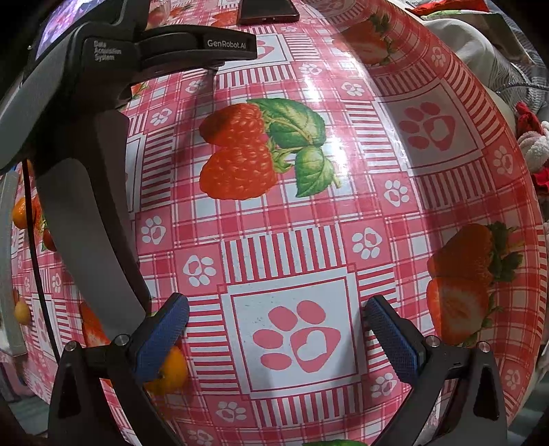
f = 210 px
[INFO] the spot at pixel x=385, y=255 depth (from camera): 11.0 centimeters
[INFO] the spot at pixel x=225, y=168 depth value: 11.8 centimeters
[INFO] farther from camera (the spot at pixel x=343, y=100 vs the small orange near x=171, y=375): The spot at pixel x=343, y=100
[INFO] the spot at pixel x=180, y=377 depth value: 8.8 centimeters
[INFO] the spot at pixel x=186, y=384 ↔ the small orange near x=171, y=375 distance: 2.1 centimeters
